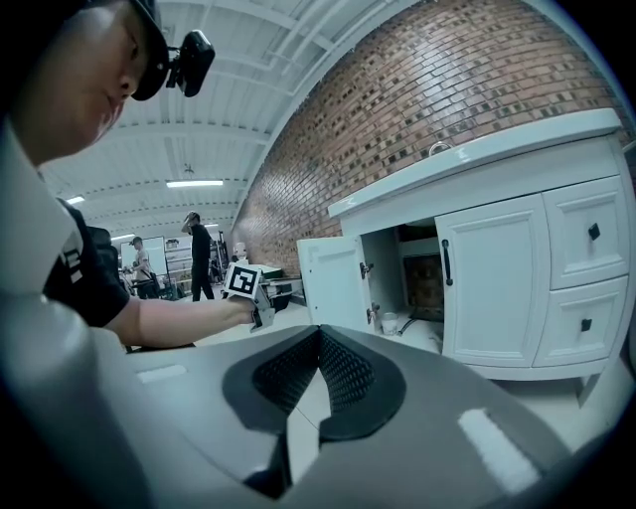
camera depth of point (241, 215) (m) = 3.992
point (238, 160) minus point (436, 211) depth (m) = 2.340
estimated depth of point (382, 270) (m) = 0.725
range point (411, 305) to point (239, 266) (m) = 0.965
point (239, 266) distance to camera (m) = 0.292
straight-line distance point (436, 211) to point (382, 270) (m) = 0.436
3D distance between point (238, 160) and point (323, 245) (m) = 3.419
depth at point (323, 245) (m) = 0.454
